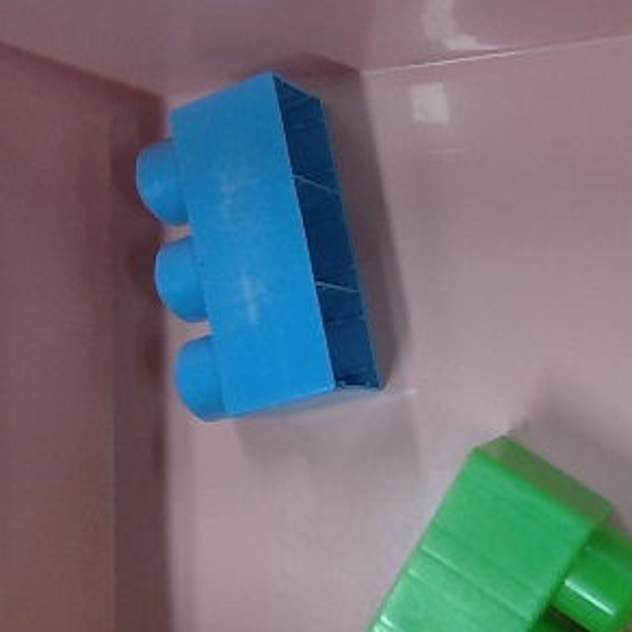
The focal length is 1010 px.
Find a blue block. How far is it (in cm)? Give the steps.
Pixel: (265, 265)
Edge pixels: (217, 93), (283, 404)
Apparent size = √((283 − 217)² + (404 − 93)²) = 318 px
Physical size ≈ 9.5 cm
Distance from the camera = focal length × physical size / apparent size = 1010 × 9.5 / 318 = 30.2 cm
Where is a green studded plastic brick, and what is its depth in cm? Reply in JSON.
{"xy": [520, 557], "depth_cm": 26.3}
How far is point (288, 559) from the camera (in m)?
0.327
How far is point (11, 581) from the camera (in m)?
0.308
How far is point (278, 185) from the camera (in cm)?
28.9
